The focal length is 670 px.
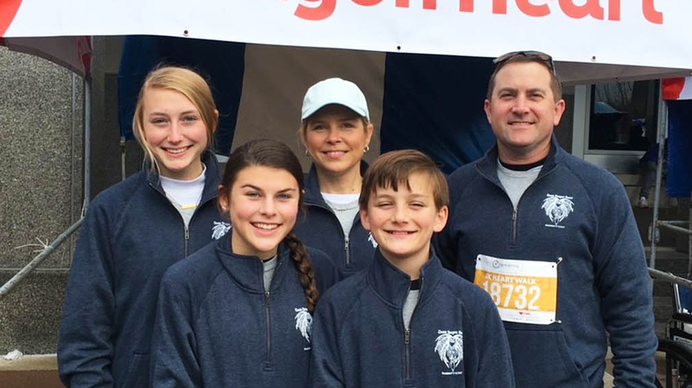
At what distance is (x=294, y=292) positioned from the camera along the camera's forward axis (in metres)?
1.74

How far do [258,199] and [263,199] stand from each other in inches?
0.6

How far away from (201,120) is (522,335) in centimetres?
109

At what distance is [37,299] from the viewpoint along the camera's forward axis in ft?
14.7

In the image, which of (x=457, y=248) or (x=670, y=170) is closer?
(x=457, y=248)

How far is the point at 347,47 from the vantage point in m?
2.16

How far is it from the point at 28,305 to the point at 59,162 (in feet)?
3.15

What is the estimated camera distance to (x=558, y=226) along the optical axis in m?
1.89

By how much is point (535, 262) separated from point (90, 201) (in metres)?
2.59

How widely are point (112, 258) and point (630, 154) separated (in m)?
5.95

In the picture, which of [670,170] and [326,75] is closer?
[326,75]

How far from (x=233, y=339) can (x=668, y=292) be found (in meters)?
5.14

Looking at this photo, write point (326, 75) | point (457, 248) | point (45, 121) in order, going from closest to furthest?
1. point (457, 248)
2. point (326, 75)
3. point (45, 121)

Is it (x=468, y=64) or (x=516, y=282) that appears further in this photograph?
(x=468, y=64)

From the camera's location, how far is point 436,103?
3.71 metres

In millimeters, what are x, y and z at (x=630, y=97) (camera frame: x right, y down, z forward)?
(2901, -989, 6816)

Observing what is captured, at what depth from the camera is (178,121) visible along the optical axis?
1.87 metres

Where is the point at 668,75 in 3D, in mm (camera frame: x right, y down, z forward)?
(1497, -548, 3097)

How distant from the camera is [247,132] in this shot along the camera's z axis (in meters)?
3.64

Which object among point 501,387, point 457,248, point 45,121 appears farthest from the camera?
point 45,121

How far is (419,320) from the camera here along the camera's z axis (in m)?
1.66

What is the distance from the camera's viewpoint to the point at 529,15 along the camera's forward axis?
2251mm

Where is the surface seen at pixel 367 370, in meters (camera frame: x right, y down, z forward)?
(0.05, 0.42, 1.63)
